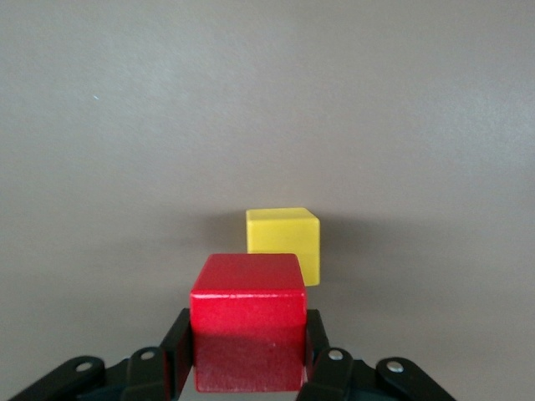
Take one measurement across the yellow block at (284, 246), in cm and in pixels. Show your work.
True span: about 5.1 cm
Edges: (247, 246), (320, 246)
Span in pixels = 320 - 247 = 73 px
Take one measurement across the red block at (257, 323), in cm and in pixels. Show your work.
True span: about 4.9 cm
Edges: (191, 323), (306, 323)
Span in pixels = 306 - 191 = 115 px
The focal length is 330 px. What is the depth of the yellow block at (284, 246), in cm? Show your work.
Depth = focal length * true span / span in pixels = 330 * 5.1 / 73 = 23.1 cm
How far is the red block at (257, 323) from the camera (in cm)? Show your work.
Depth = focal length * true span / span in pixels = 330 * 4.9 / 115 = 14.1 cm
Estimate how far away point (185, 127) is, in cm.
25.3
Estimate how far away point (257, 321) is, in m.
0.14
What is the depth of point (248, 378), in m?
0.14
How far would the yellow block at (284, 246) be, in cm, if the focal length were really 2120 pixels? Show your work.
Depth = focal length * true span / span in pixels = 2120 * 5.1 / 73 = 148.1 cm
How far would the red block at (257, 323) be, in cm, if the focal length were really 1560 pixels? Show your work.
Depth = focal length * true span / span in pixels = 1560 * 4.9 / 115 = 66.5 cm
